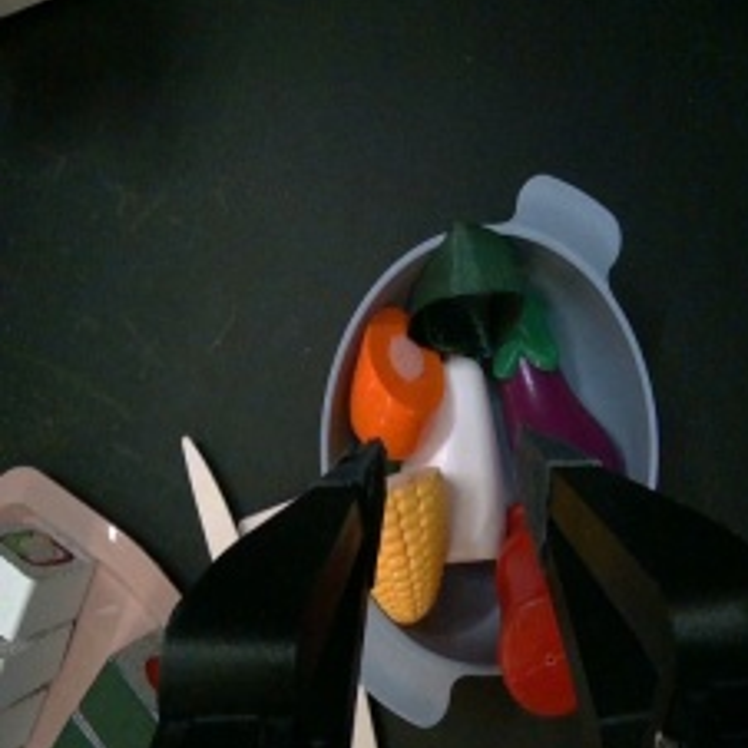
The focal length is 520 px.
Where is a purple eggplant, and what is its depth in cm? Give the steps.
Location: (537, 395)
Edge pixels: (506, 421), (570, 388)
Size in pixels = √((570 − 506)² + (421 − 388)²) = 72 px
True size ≈ 2.6 cm
Distance from the camera = focal length × true size / size in pixels = 520 × 2.6 / 72 = 18.8 cm
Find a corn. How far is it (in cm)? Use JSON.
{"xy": [412, 544], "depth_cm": 17.1}
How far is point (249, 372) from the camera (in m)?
0.245
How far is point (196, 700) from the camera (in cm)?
7.1
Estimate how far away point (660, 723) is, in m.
0.076
